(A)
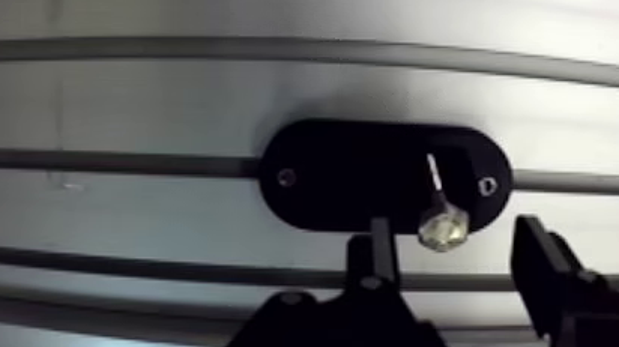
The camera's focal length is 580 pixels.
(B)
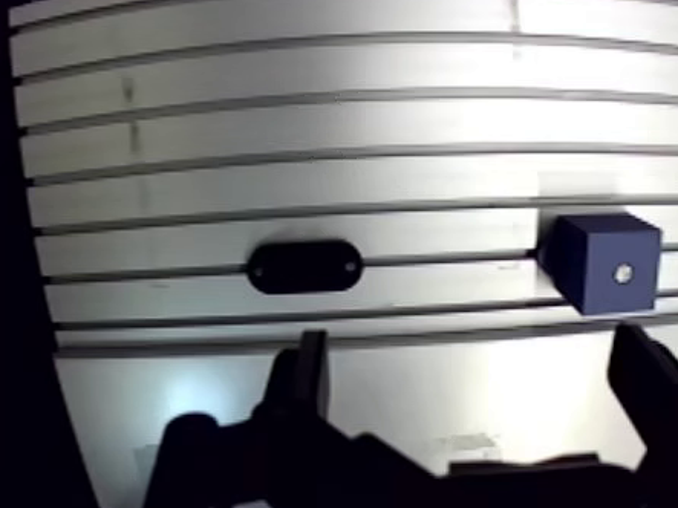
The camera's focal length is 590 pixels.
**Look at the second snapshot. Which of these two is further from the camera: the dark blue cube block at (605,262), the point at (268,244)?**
point at (268,244)

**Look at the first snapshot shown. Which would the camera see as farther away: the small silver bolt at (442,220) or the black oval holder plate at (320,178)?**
black oval holder plate

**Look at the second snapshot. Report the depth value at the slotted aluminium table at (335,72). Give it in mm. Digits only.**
489

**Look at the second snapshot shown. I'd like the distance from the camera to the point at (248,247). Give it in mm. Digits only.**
532

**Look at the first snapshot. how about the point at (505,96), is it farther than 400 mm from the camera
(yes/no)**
no

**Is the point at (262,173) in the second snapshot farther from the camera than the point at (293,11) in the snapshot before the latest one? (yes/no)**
yes

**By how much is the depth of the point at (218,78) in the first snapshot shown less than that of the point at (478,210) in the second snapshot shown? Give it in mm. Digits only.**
290

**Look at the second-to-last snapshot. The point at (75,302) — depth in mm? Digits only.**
264

